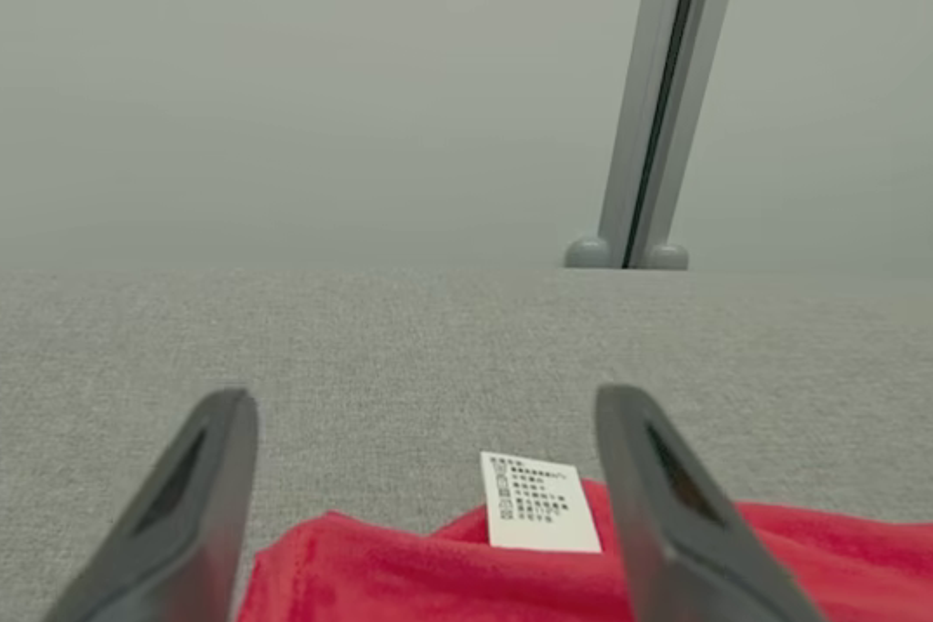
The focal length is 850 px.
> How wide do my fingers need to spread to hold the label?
Width-wise, the label comes in at 2.4 cm.
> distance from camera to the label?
The label sits 20.8 cm from the camera.
